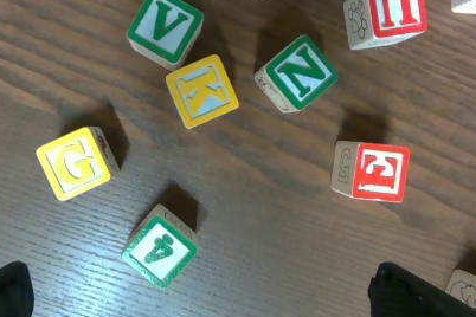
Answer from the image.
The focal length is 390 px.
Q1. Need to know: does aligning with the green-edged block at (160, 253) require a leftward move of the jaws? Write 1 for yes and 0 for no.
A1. 1

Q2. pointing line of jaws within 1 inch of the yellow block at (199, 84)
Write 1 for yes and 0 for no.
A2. 1

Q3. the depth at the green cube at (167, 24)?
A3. Maybe 8 inches.

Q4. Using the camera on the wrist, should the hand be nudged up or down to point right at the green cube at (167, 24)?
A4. It has to go up to point at the green cube at (167, 24).

